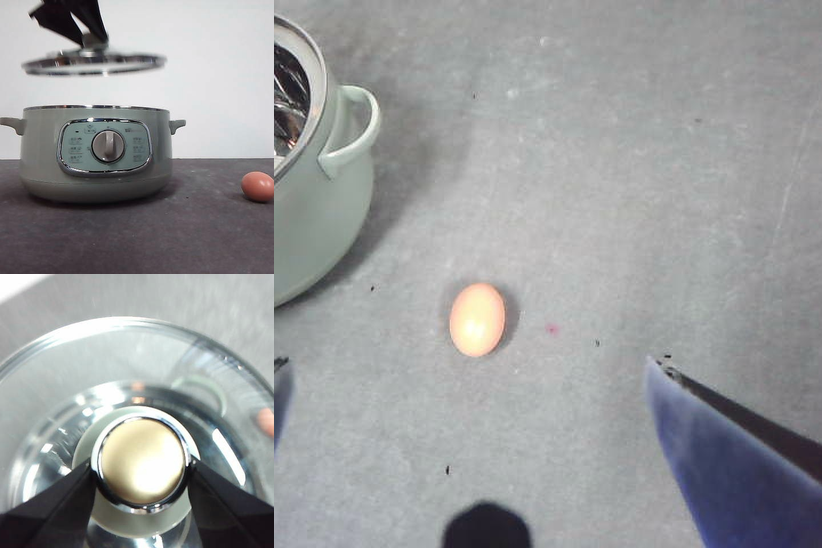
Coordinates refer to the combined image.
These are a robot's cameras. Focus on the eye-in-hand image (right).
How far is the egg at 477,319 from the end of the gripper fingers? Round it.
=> 25 centimetres.
